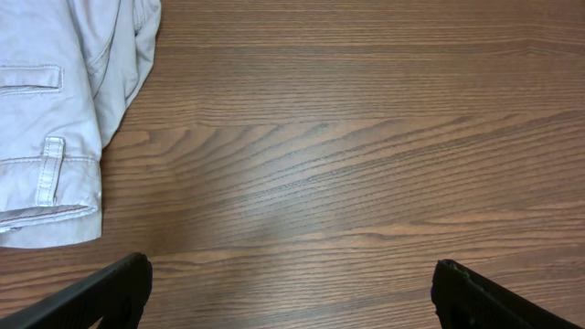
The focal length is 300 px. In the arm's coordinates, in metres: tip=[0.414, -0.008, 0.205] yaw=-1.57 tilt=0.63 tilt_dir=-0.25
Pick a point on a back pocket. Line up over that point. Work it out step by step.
Back pocket: pixel (23, 79)
Going straight down, the gripper lands at: (253, 228)
Offset right in the image ≈ -0.187 m
Offset up in the image ≈ 0.118 m
Image right, in the arm's axes = (cos(yaw), sin(yaw)) = (cos(-1.57), sin(-1.57)) = (0.001, -1.000)
Image up, in the arm's axes = (-sin(yaw), cos(yaw)) = (1.000, 0.001)
Move = offset right × image right + offset up × image up = -0.187 × (0.001, -1.000) + 0.118 × (1.000, 0.001) = (0.118, 0.187) m
New position = tip + move = (0.414, -0.008) + (0.118, 0.187) = (0.532, 0.179) m
Distance to move = √(0.118² + 0.187²) = 0.221 m
Lined up already (within 0.02 m)? 0.221 ≥ 0.02, so no
